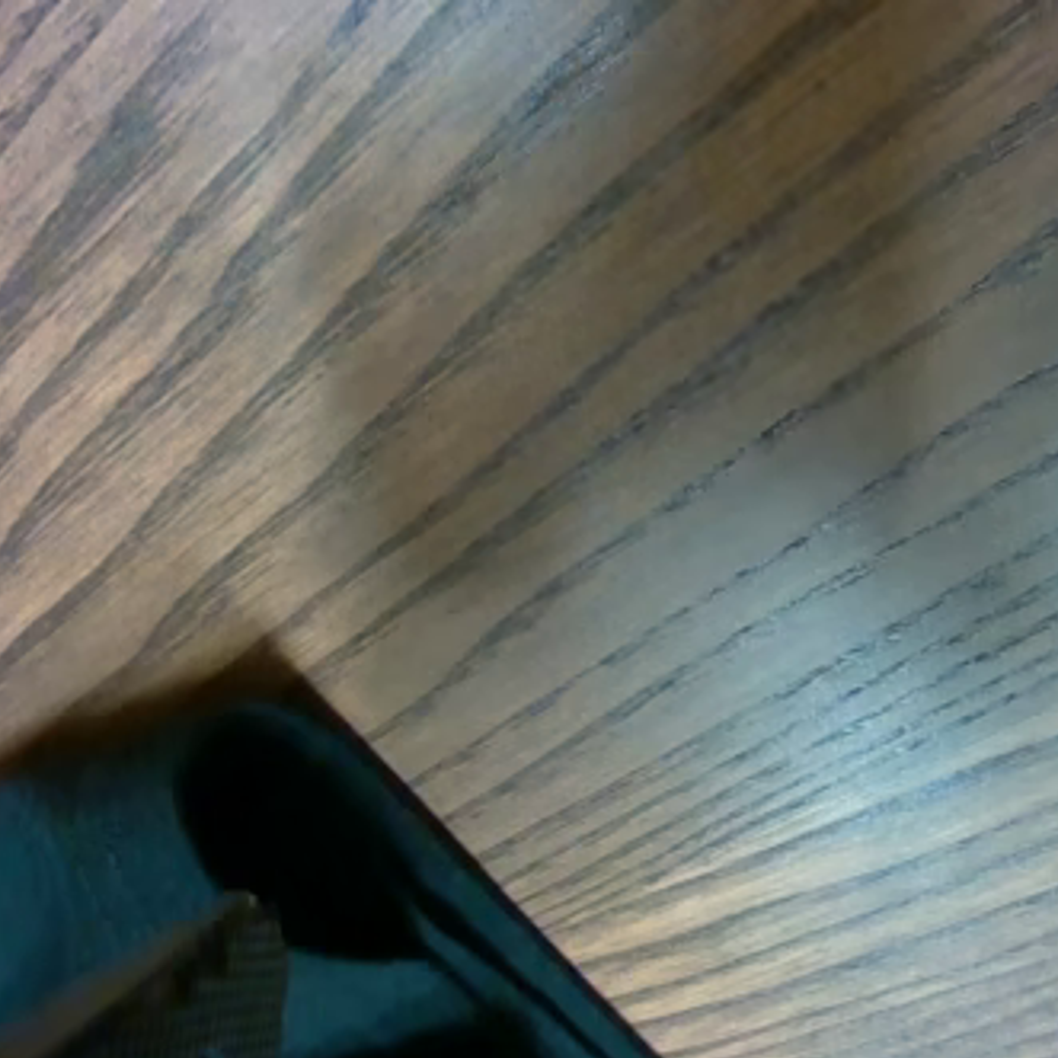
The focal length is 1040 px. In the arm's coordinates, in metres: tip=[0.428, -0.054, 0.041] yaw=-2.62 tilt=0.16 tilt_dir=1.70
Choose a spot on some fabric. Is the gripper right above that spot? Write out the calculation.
Fabric: at (461, 1050)
Where the gripper would land: (698, 647)
Offset right in the image ≈ -0.037 m
Offset up in the image ≈ -0.079 m
Image right, in the arm's axes = (cos(yaw), sin(yaw)) = (cos(-2.62), sin(-2.62)) = (-0.867, -0.498)
Image up, in the arm's axes = (-sin(yaw), cos(yaw)) = (0.498, -0.867)
Move = offset right × image right + offset up × image up = -0.037 × (-0.867, -0.498) + (-0.079) × (0.498, -0.867) = (-0.007, 0.087) m
New position = tip + move = (0.428, -0.054) + (-0.007, 0.087) = (0.421, 0.033) m
Length of the move = √((-0.007)² + 0.087²) = 0.087 m
Lined up (within 0.02 m)? 0.087 ≥ 0.02, so no
